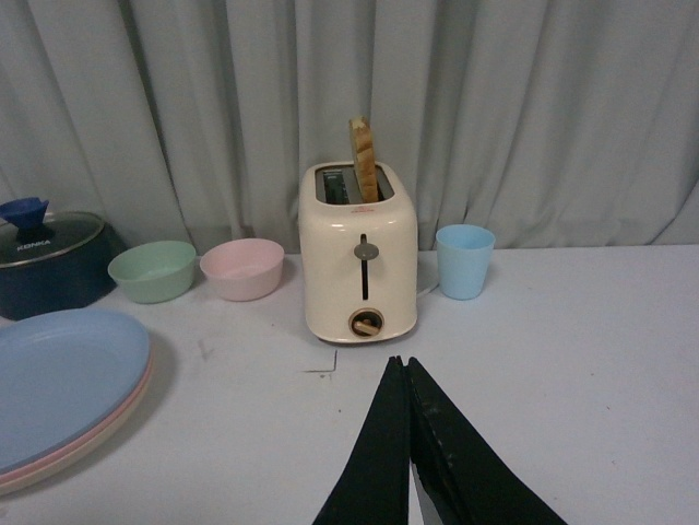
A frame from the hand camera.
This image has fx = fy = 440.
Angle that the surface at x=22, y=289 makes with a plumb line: 6°
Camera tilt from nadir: 60°
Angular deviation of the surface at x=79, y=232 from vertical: 79°
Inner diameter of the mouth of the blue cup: 6.9 centimeters
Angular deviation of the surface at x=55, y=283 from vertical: 5°
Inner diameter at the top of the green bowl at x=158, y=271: 10.5 centimeters
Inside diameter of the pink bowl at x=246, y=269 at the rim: 10.7 centimeters
